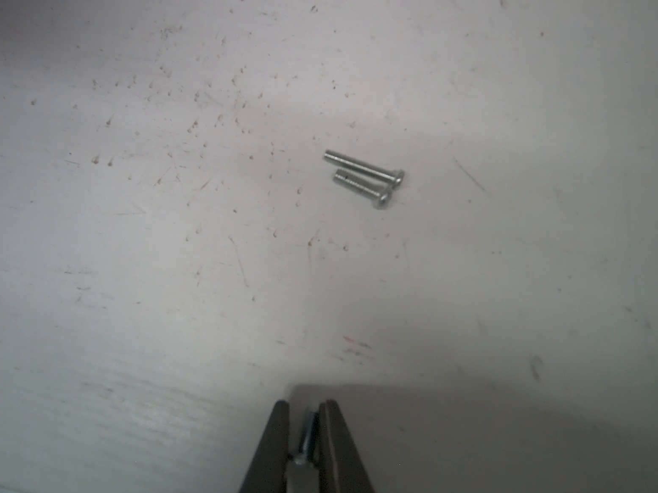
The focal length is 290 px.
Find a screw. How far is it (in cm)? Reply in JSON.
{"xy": [379, 191], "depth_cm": 11.0}
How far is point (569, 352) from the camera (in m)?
0.102
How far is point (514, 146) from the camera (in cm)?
11.9
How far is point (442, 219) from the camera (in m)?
0.113
